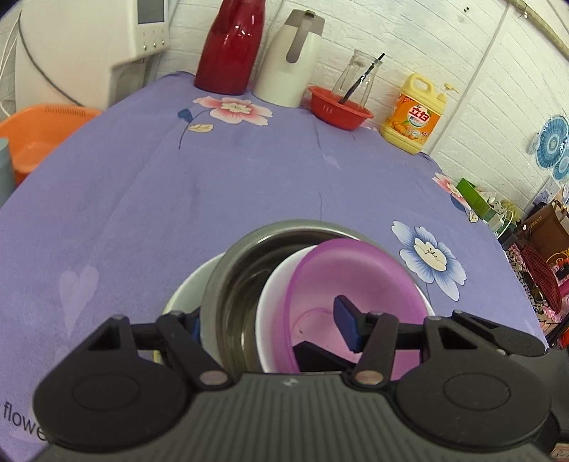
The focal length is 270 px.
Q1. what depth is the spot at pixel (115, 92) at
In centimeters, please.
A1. 47.6 cm

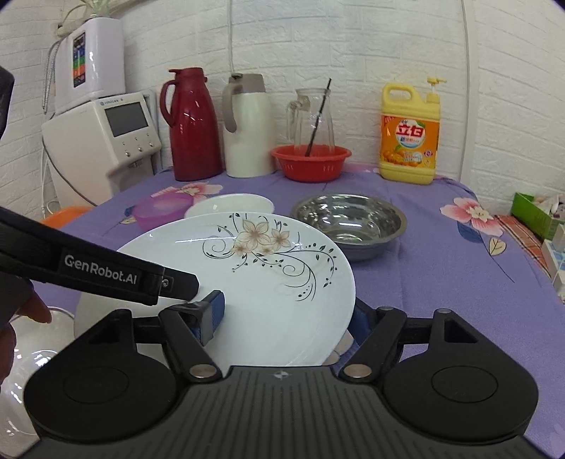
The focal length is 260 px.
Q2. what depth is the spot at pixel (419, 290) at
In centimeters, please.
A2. 25.1 cm

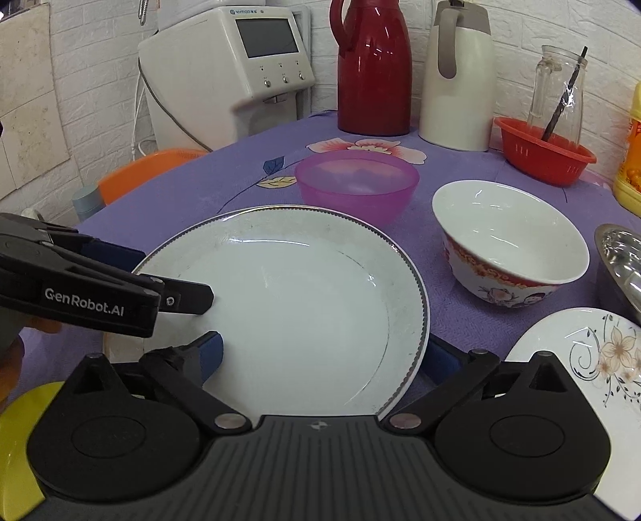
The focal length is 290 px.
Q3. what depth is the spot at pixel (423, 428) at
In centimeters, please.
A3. 5.4 cm

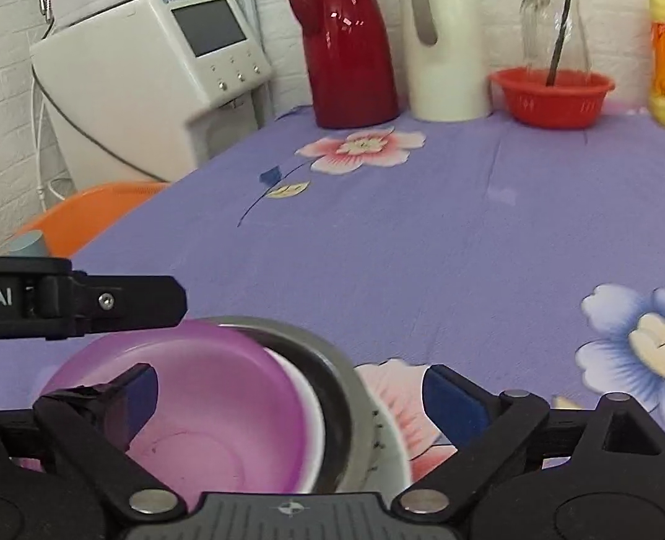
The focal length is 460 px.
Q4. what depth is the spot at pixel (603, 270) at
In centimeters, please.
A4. 29.3 cm

